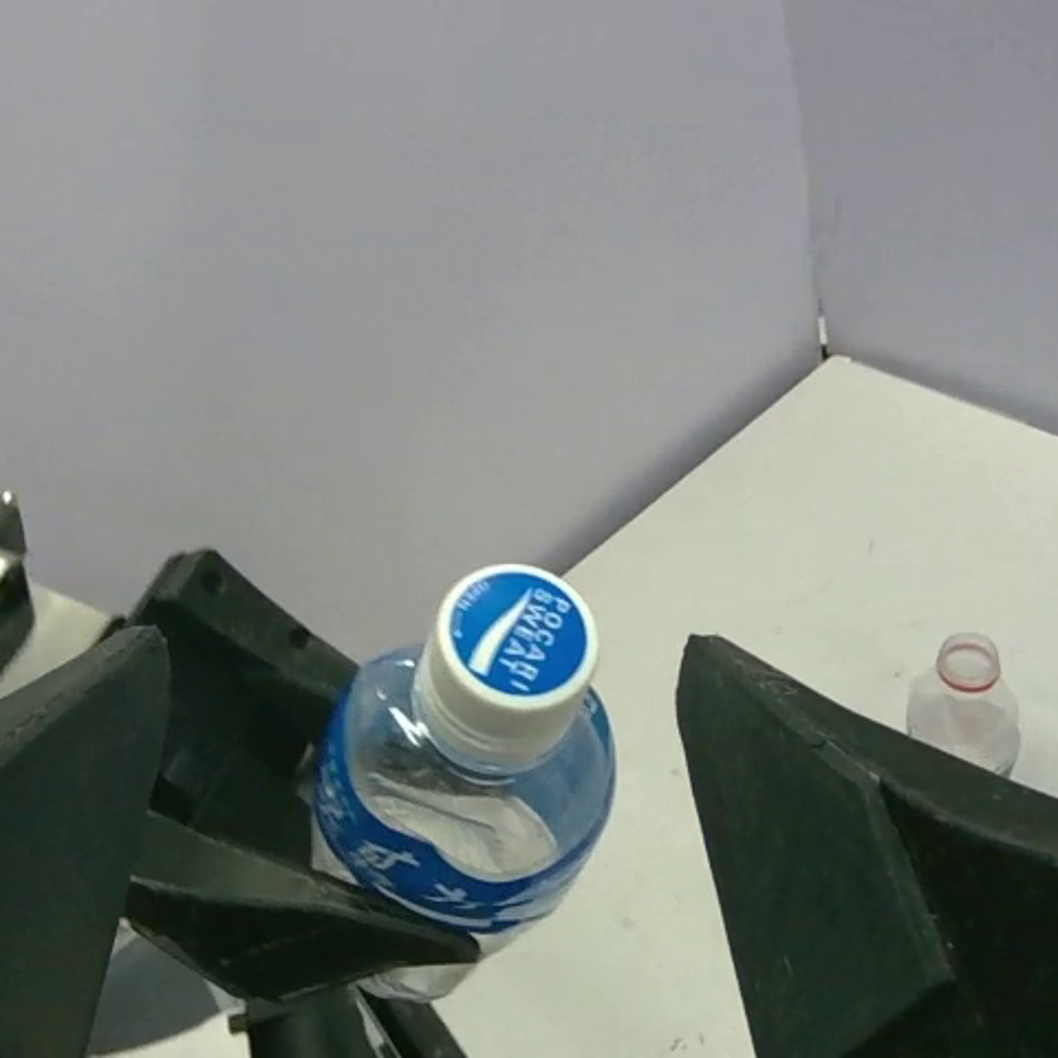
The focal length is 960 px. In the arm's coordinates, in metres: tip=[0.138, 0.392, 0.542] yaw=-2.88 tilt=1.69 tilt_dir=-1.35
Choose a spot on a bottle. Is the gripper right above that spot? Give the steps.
Bottle: at (468, 743)
Where the gripper would land: (466, 728)
Gap right in the image ≈ -0.004 m
Gap up in the image ≈ 0.007 m
Image right, in the arm's axes = (cos(yaw), sin(yaw)) = (cos(-2.88), sin(-2.88)) = (-0.966, -0.259)
Image up, in the arm's axes = (-sin(yaw), cos(yaw)) = (0.259, -0.966)
Move = gap right × image right + gap up × image up = -0.004 × (-0.966, -0.259) + 0.007 × (0.259, -0.966) = (0.006, -0.006) m
Goal = tip + move = (0.138, 0.392) + (0.006, -0.006) = (0.144, 0.386) m
Length of the move = √(0.006² + (-0.006)²) = 0.008 m
Lined up (within 0.02 m)? 0.008 < 0.02, so yes
